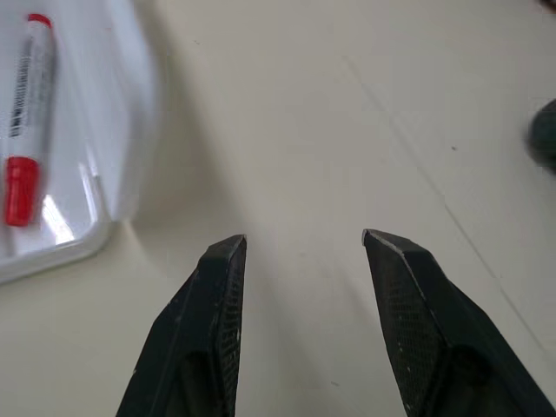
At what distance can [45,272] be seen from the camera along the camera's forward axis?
0.514ft

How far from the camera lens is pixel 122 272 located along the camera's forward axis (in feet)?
0.533

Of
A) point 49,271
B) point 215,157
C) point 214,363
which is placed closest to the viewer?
point 214,363

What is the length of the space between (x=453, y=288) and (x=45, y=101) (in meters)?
0.210

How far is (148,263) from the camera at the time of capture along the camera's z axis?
0.166 m

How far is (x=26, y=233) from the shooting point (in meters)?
0.160

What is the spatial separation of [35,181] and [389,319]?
0.173 m

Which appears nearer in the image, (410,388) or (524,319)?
(410,388)

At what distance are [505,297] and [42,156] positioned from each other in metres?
0.275

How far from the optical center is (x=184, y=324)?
0.064 m

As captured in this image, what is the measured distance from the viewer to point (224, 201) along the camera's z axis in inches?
7.44

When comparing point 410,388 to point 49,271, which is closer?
point 410,388

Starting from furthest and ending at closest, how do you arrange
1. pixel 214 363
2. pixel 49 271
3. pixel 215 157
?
pixel 215 157 → pixel 49 271 → pixel 214 363

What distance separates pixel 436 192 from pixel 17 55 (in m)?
0.272

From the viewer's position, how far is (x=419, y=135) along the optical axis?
24.4 cm

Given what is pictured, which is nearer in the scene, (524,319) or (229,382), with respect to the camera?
(229,382)

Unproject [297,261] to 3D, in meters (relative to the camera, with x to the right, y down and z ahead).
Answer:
(0.013, 0.027, 0.179)

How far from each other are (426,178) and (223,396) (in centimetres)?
20.8

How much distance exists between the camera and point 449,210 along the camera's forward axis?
0.224m

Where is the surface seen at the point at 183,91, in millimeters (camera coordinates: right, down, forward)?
(-56, -73, 214)

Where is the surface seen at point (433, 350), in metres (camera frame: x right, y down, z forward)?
(0.029, 0.025, 0.061)

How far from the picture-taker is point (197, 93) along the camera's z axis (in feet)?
0.709

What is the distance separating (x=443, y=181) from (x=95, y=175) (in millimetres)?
216
